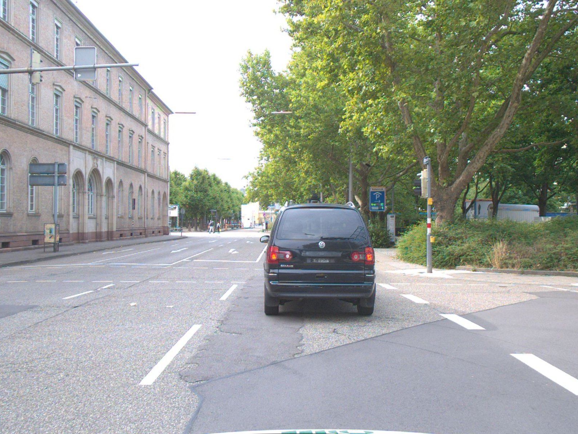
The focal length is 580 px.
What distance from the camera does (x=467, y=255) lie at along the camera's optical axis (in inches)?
749

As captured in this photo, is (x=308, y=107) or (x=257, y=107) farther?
(x=257, y=107)

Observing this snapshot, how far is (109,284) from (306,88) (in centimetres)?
2296

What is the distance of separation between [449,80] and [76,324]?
13131mm

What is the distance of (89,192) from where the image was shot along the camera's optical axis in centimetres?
3853

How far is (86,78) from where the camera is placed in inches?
649

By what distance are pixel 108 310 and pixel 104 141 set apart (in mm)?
34734

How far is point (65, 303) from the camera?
34.8 feet

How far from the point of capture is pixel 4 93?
27.8 meters

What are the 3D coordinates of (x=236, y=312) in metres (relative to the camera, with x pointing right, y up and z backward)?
(-0.87, -1.49, -9.58)

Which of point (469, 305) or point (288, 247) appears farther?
point (469, 305)

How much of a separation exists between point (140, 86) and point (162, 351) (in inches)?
1938

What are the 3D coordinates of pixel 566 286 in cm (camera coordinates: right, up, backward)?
(685, -164, -1433)

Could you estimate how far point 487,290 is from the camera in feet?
44.1

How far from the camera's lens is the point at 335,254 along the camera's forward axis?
8.34 metres

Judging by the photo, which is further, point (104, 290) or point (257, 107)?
point (257, 107)

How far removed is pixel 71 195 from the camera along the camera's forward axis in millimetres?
35381

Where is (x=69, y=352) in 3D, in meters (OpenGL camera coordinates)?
(-2.47, -1.46, -6.63)

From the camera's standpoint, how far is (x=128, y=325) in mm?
8374

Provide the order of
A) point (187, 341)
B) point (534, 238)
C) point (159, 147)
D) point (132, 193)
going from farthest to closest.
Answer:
point (159, 147) → point (132, 193) → point (534, 238) → point (187, 341)

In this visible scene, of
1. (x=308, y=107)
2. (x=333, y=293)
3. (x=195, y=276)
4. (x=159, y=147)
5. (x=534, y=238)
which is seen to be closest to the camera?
(x=333, y=293)

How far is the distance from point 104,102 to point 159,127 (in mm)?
21291

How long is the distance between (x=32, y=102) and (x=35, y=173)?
13.5 ft
